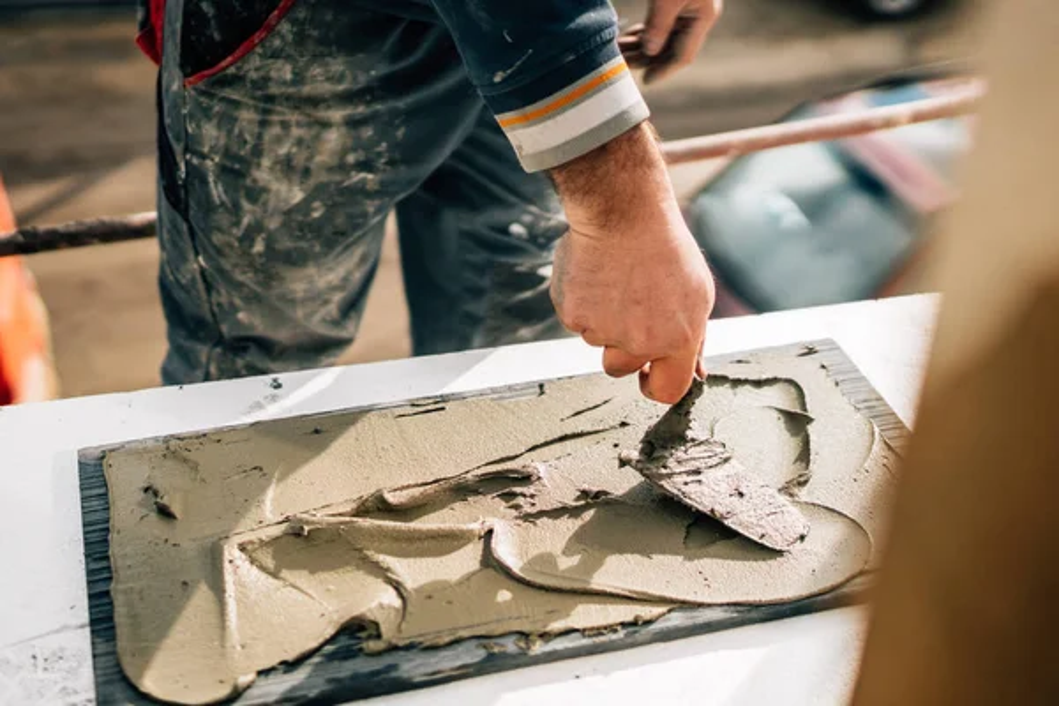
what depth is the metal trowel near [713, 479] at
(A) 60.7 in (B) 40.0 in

(B)

